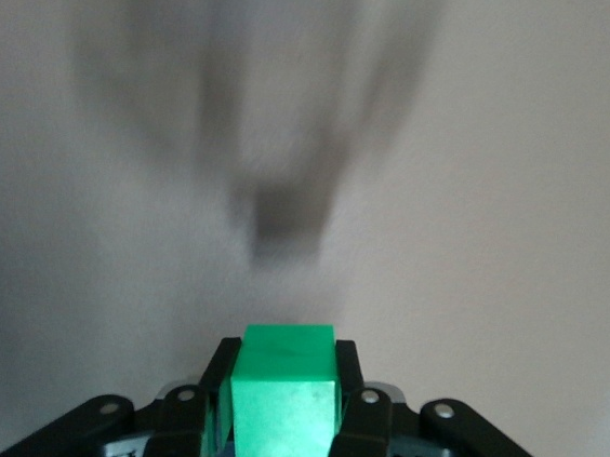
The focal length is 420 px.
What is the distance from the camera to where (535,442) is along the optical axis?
292mm

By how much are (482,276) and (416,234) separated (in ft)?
0.155

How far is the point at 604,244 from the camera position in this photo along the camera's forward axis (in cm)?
21.6

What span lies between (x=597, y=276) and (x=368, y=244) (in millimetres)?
131

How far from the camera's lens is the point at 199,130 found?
0.600ft

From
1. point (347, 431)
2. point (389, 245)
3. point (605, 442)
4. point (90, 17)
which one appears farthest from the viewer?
point (605, 442)

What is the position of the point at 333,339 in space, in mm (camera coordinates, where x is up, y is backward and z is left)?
(-39, -147, -10)

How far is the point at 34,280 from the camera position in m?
0.218

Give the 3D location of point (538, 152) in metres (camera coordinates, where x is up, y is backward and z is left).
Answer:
(0.035, -0.191, -0.109)

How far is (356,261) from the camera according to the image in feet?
0.714

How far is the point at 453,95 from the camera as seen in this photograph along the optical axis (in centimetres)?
17.8

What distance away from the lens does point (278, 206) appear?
20.2 centimetres

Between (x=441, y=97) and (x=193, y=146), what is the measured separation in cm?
11.1

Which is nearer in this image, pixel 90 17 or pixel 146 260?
pixel 90 17

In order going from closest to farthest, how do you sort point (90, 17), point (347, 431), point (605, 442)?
point (347, 431) → point (90, 17) → point (605, 442)

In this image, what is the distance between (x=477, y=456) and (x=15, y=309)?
0.771ft

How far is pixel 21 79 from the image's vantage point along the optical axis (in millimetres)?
171

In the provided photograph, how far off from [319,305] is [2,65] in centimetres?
17.9

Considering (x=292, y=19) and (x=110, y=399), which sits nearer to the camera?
(x=110, y=399)

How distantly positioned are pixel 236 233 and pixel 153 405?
0.098 metres

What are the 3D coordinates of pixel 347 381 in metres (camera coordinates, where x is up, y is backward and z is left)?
(-0.047, -0.129, -0.013)

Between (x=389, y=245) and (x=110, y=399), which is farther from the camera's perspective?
(x=389, y=245)

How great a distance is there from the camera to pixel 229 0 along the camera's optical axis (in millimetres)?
158
